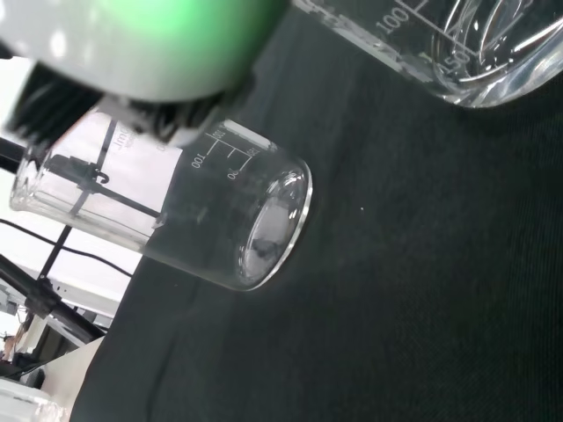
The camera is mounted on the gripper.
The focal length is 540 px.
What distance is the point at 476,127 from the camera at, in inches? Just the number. 5
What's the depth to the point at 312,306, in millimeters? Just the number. 169
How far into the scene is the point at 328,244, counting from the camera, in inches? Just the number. 7
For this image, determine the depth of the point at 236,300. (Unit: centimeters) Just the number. 23
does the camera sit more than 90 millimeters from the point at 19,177 yes
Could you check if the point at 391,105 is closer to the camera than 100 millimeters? no
